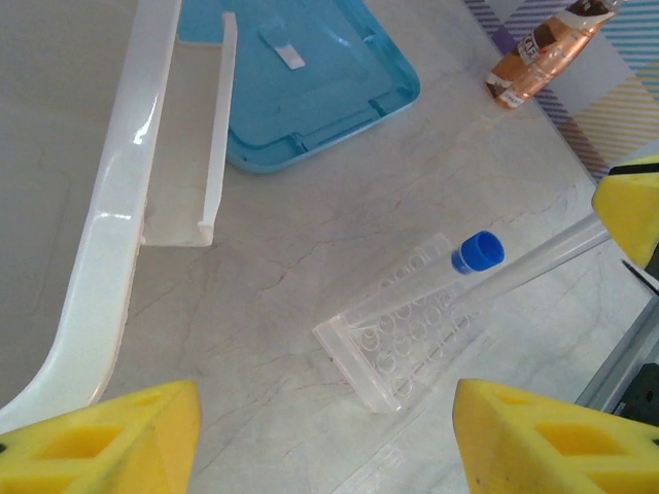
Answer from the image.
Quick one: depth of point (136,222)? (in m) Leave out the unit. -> 0.109
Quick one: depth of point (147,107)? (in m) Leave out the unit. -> 0.122
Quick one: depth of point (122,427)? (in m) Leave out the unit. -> 0.069
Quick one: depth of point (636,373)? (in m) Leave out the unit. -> 0.424
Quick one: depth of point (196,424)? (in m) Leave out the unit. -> 0.091
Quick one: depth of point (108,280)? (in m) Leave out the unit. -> 0.101
